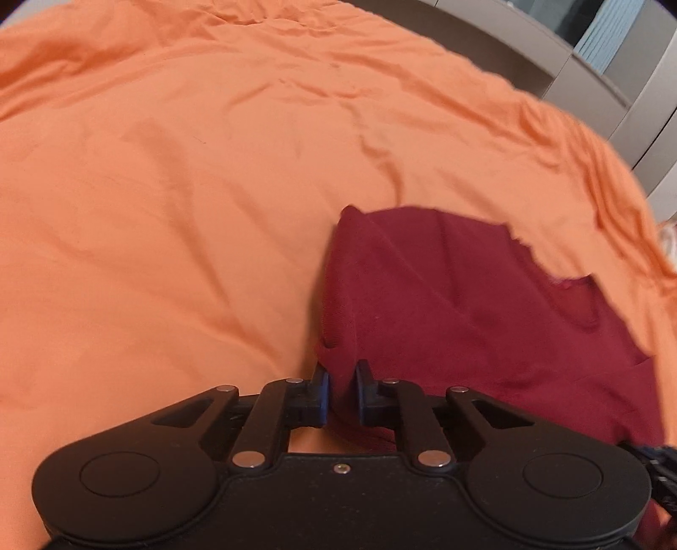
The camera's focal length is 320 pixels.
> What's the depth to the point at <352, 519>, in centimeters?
4.4 centimeters
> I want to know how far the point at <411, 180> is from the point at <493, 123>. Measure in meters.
0.402 meters
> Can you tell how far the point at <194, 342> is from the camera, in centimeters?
15.6 centimeters
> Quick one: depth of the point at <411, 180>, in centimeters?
31.2 centimeters
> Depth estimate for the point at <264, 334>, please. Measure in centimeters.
17.7 centimeters
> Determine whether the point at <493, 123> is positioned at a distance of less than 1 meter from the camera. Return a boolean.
True
